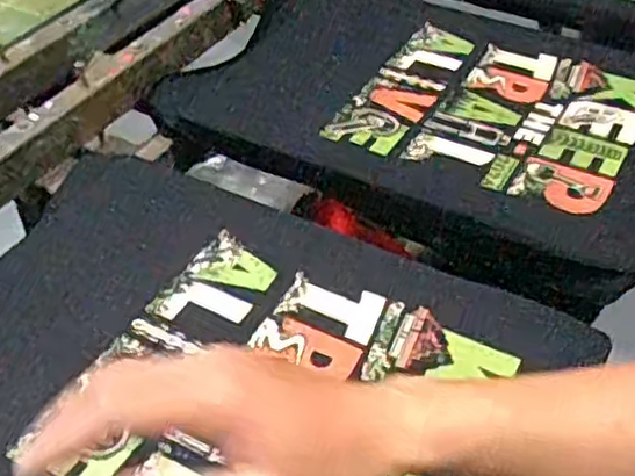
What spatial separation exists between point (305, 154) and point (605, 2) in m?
0.549

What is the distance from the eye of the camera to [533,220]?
848 mm

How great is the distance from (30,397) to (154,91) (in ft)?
1.382

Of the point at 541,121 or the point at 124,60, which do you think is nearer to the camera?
the point at 541,121

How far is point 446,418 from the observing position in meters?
0.378

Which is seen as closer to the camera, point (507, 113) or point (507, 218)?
point (507, 218)

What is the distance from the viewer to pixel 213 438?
0.330 metres

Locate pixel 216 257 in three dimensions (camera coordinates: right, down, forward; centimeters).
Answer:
(-10.4, 2.0, 82.0)

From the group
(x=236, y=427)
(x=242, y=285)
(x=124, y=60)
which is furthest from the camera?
(x=124, y=60)

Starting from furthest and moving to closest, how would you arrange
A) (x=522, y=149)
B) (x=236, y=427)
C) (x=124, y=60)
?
(x=124, y=60), (x=522, y=149), (x=236, y=427)

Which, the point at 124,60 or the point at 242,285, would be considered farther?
the point at 124,60

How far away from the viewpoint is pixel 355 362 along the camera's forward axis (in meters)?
0.725

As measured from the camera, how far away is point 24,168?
3.089 ft

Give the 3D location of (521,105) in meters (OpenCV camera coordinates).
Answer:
(0.263, -0.171, 0.964)

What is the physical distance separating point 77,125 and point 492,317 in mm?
576

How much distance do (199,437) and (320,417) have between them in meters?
0.055

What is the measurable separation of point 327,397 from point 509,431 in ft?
0.322

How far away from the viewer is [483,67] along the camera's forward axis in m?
1.023

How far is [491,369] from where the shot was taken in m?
0.695

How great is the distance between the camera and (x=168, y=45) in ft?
3.457

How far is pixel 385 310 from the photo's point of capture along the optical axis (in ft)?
2.439

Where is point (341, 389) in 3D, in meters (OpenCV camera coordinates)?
(0.012, 0.071, 0.363)

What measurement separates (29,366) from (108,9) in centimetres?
52.7
